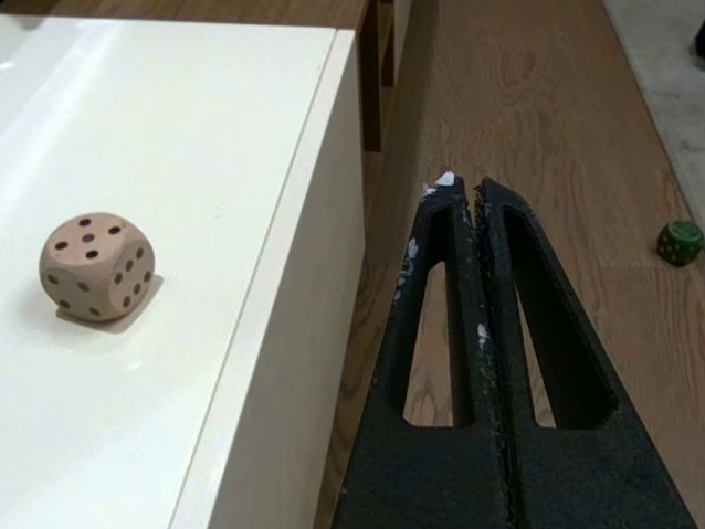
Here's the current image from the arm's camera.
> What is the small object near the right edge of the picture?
It is a green die with light-coloured dots, resting on the wooden floor.
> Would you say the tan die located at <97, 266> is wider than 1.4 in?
Yes.
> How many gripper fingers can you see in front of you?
Two gripper fingers.
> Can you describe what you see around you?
My black gripper, with its worn fingers close together, reaches up over a brown wood-grain floor. On the left, a wooden die sits on a glossy white surface, and a green die lies on the floor to the right. A strip of grey flooring or rug shows in the upper right corner.
